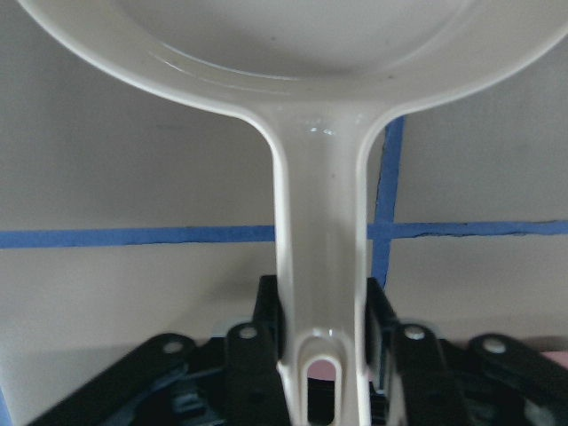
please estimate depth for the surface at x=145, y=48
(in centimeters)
16.3

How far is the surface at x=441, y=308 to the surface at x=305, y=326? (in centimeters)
13.9

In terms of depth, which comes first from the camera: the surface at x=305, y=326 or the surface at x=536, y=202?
surface at x=305, y=326

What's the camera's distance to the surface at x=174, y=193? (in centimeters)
21.9

